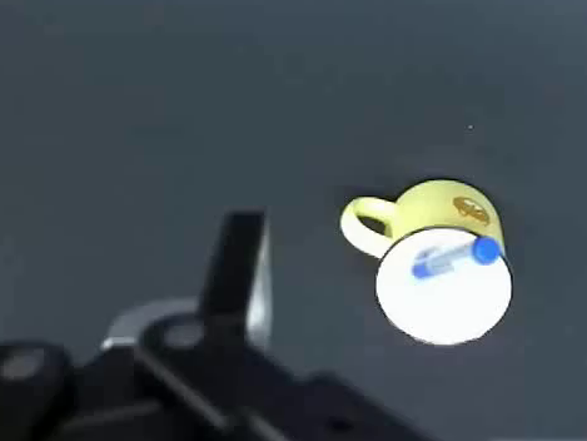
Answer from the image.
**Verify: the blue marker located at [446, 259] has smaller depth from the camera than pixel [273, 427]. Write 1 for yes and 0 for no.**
0

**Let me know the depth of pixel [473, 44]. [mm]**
634 mm

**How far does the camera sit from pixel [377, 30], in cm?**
63.9 cm

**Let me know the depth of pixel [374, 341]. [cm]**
76.8 cm

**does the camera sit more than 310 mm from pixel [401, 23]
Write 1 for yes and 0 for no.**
1

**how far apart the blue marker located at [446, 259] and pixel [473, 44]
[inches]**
6.0 in

